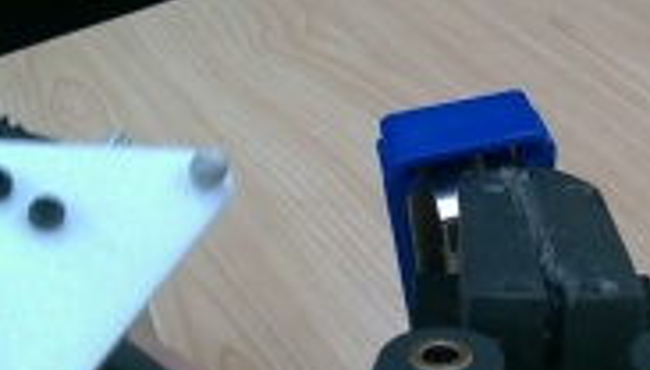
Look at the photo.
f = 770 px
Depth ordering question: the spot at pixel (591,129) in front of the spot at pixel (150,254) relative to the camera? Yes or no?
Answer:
no
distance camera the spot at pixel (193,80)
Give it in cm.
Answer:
40.0 cm
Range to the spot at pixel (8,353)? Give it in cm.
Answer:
8.8 cm
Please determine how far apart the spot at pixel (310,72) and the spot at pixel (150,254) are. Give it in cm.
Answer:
29.4 cm
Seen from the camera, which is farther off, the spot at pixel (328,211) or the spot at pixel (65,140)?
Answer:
the spot at pixel (65,140)
